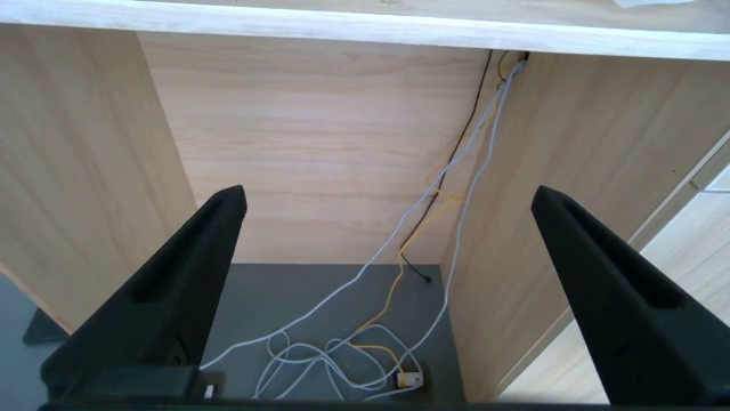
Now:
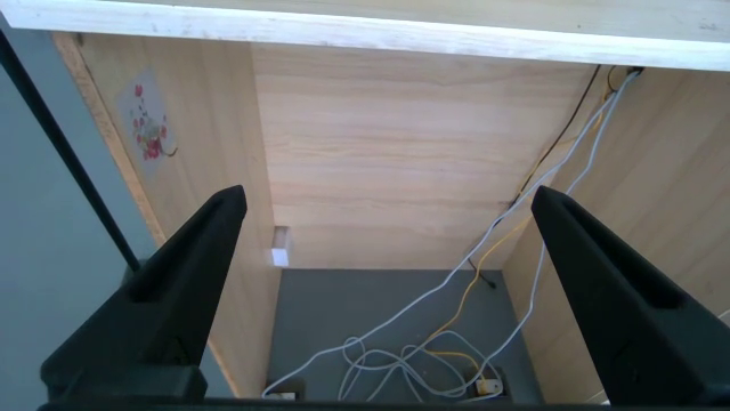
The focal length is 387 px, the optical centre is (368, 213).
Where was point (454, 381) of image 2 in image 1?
[374, 374]
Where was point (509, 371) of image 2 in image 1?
[432, 364]
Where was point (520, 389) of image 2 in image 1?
[442, 383]
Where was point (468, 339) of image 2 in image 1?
[395, 333]
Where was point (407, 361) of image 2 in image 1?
[330, 354]
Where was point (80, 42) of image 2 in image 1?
out of view
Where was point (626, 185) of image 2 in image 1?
[517, 175]
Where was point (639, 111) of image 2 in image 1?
[524, 100]
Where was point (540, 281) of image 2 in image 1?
[457, 273]
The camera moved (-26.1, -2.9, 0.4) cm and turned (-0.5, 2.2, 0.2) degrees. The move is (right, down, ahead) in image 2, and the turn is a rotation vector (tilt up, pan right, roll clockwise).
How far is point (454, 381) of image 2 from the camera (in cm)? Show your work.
In image 1: (374, 374)
Lens distortion: small
Without the rotation = (374, 374) rotated by (0.5, -2.2, -0.2) degrees = (360, 370)
Disparity in x = 360 − 454 = -94 px
Pixels from centre = 360 − 368 = -8 px
Depth = (focal length × move right − pixels from centre × move ahead) ÷ disparity = (387 × (-26.1) − (-8) × 0.4) ÷ (-94) = (-10100.7 − (-3.2)) ÷ (-94) = -10097.5 ÷ (-94) = 107.4 cm
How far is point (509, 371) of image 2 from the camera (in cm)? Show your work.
In image 1: (432, 364)
Lens distortion: small
Without the rotation = (432, 364) rotated by (0.5, -2.2, -0.2) degrees = (417, 359)
Disparity in x = 417 − 509 = -92 px
Pixels from centre = 417 − 368 = 49 px
Depth = (focal length × move right − pixels from centre × move ahead) ÷ disparity = (387 × (-26.1) − 49 × 0.4) ÷ (-92) = (-10100.7 − 19.6) ÷ (-92) = -10120.3 ÷ (-92) = 110.0 cm
